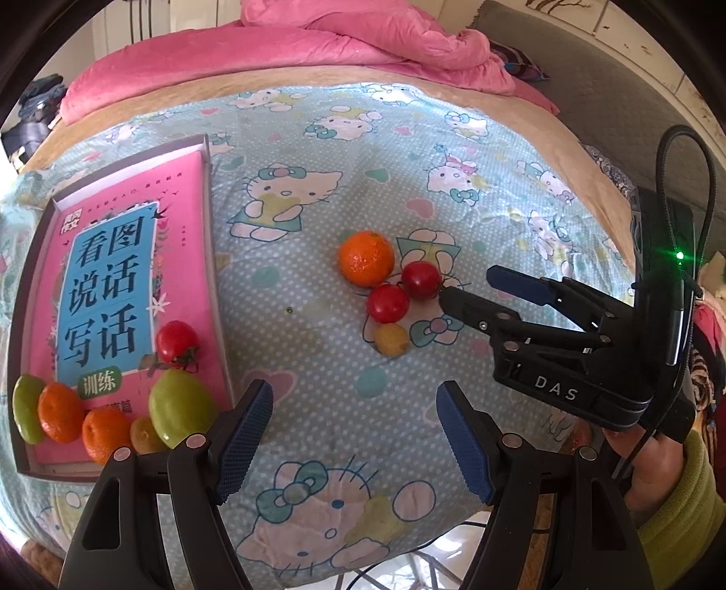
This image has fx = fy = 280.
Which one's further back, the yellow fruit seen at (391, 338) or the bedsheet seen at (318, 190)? the bedsheet
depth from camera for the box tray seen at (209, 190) 0.213 meters
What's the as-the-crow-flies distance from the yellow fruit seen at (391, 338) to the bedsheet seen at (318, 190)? 0.164 meters
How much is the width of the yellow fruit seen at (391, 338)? 0.024 meters
